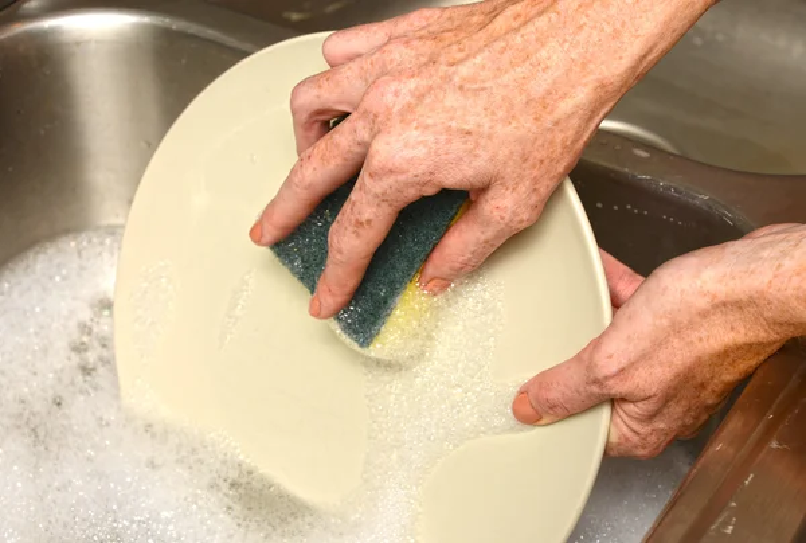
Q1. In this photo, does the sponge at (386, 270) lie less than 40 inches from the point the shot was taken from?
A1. yes

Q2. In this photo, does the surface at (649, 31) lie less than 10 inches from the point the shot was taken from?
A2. no

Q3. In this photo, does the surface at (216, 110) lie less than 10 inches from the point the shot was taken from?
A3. no

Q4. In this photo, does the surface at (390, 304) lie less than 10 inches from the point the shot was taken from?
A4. no

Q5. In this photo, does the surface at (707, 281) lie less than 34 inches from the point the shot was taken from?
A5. yes

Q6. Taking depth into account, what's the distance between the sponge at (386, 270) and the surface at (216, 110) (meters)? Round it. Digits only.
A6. 0.15

